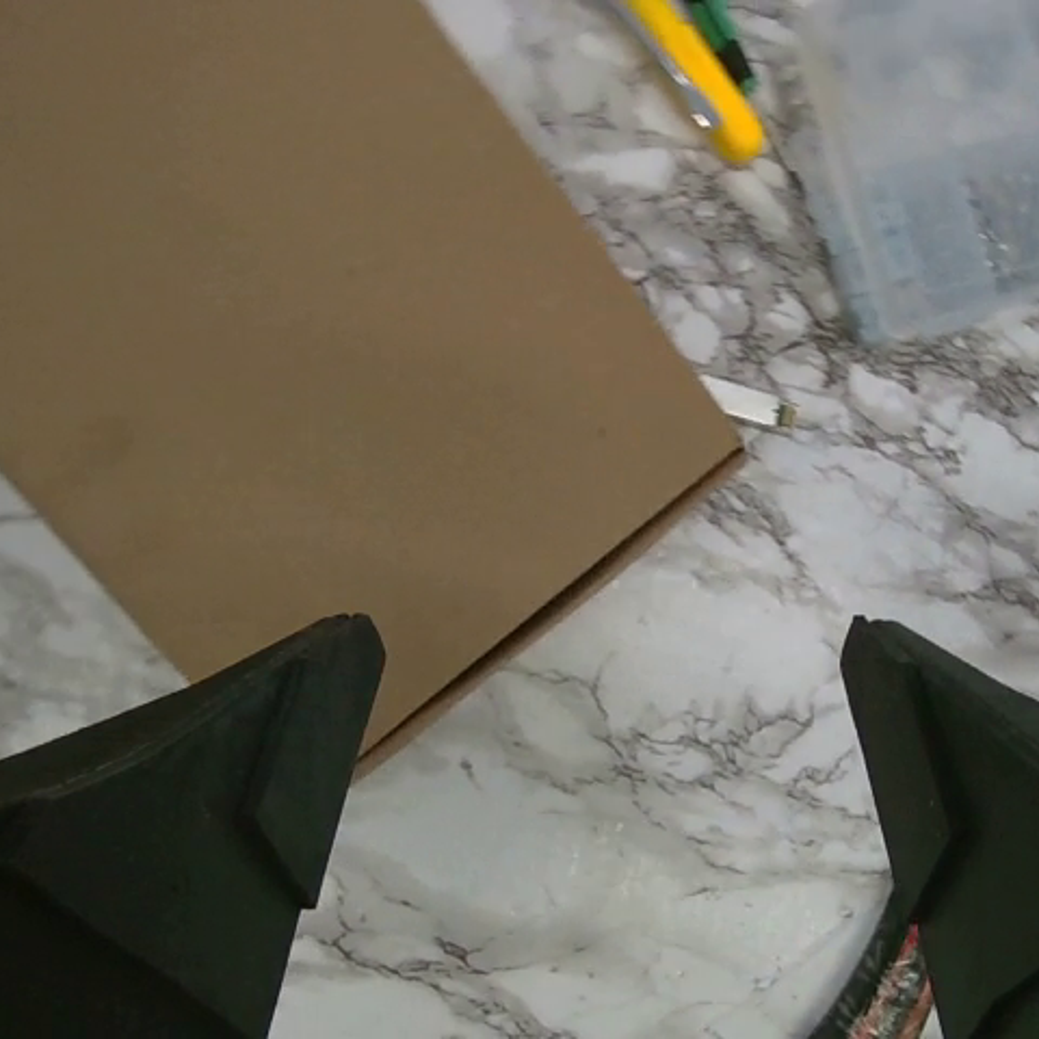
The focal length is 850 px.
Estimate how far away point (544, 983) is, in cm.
32.6
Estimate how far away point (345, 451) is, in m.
0.254
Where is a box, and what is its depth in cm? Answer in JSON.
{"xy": [301, 351], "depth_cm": 25.1}
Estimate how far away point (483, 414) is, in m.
0.265
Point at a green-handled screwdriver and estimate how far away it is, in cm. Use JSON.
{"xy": [724, 44], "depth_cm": 34.7}
